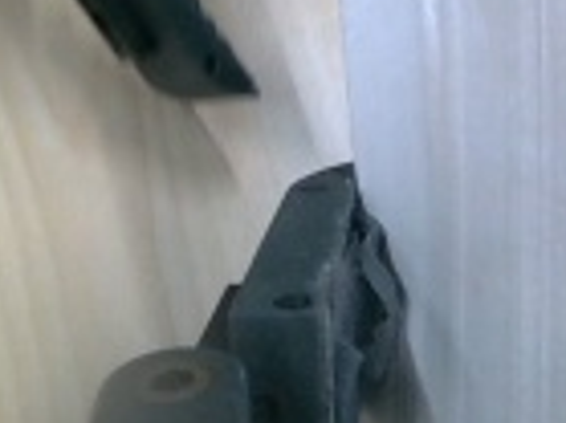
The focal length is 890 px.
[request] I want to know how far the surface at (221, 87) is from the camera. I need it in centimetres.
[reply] Roughly 18.4 centimetres.
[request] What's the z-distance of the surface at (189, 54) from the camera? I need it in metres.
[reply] Roughly 0.179 metres.
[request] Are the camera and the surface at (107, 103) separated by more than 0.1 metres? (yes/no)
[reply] Yes.
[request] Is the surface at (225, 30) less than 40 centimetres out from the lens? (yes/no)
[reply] Yes.
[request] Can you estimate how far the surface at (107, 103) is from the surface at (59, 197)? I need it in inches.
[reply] Roughly 0.9 inches.
